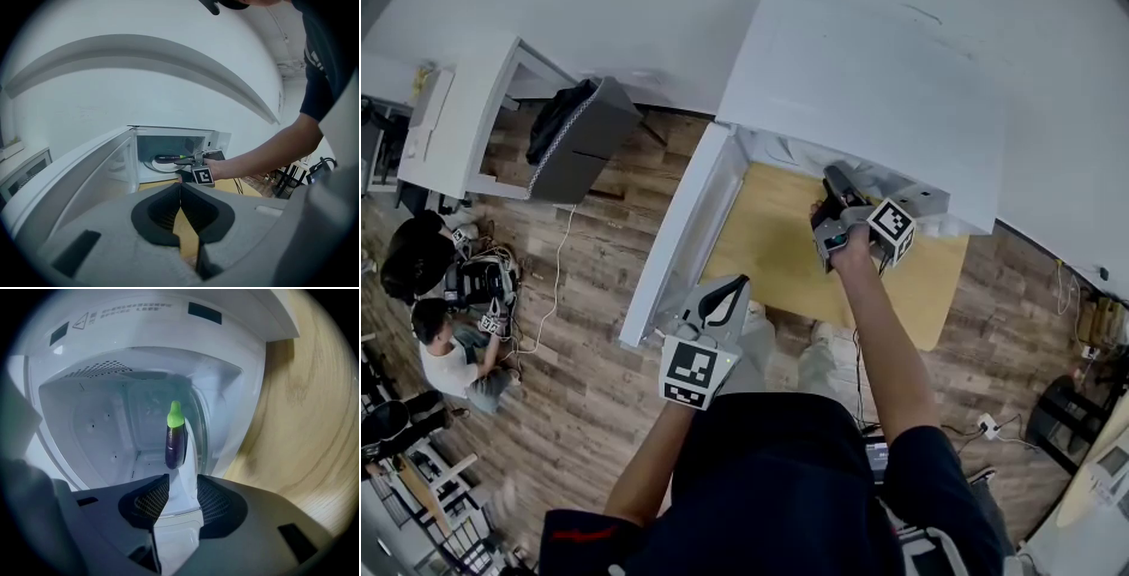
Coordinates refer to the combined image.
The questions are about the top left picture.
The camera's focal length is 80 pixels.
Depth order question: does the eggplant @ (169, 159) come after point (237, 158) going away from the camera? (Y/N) Y
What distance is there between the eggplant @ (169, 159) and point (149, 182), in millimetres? Approx. 152 millimetres
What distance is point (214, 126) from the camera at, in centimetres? Approx. 78.3 centimetres
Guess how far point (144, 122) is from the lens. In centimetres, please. Approx. 54.8 centimetres
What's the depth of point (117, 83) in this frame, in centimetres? Approx. 40.8 centimetres
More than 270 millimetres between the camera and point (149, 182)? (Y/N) Y
